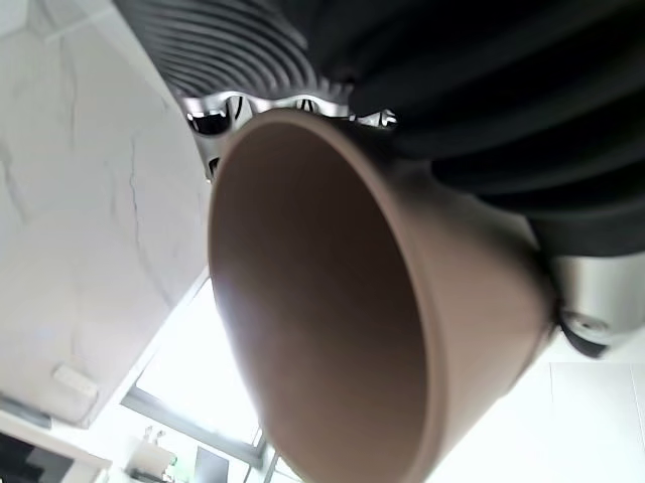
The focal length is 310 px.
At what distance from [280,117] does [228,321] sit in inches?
3.44

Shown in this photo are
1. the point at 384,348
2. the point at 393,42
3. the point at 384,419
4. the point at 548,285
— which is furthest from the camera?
the point at 384,348

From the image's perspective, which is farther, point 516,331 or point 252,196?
point 252,196

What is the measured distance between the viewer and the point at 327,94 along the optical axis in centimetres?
9.1

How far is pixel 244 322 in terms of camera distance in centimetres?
13.4

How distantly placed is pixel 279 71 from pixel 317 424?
0.356ft

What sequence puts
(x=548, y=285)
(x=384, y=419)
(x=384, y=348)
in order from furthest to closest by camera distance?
(x=384, y=348), (x=384, y=419), (x=548, y=285)

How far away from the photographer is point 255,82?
0.272 feet

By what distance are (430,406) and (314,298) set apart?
0.257 ft

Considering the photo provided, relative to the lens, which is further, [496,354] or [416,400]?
[416,400]

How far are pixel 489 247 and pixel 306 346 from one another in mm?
86

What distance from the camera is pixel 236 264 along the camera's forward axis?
134 millimetres

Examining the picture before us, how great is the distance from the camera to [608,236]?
0.202 feet

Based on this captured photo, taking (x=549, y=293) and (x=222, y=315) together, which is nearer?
(x=549, y=293)

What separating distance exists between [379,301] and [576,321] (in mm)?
69

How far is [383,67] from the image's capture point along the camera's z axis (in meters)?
0.06

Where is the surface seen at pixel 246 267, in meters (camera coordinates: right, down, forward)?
(-0.035, 0.003, 0.135)

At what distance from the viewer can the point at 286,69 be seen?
8.4 centimetres

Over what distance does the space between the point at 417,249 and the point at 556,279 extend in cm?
4.4

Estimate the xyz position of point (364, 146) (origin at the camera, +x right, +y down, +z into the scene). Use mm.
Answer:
(7, -23, 62)

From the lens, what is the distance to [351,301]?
13.6 cm

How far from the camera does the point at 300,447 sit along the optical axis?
0.10 metres

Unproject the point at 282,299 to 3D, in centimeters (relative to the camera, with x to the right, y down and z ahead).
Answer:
(-2.0, 1.7, 13.7)
